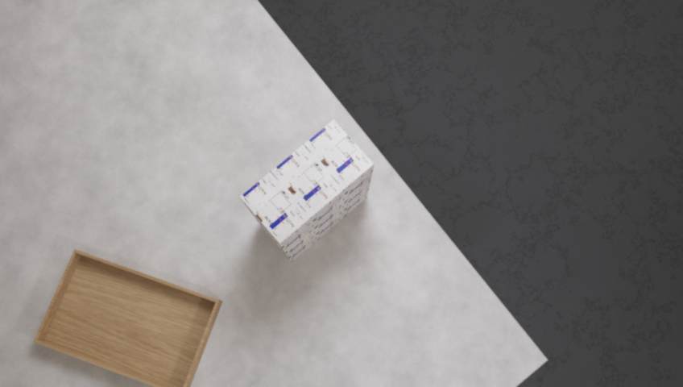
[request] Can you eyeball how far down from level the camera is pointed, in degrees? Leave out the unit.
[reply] 77
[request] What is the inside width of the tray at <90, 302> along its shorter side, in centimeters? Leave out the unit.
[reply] 15.6
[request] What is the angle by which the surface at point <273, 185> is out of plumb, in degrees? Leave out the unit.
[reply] 90
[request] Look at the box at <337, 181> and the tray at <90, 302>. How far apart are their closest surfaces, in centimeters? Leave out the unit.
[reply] 13.6
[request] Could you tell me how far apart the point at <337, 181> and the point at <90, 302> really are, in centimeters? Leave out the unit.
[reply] 51.3
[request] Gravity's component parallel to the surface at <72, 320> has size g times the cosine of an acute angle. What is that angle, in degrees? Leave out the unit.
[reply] 90
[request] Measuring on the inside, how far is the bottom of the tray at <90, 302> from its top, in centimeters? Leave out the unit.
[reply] 2.6
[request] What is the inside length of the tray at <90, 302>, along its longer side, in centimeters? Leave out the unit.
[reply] 26.1
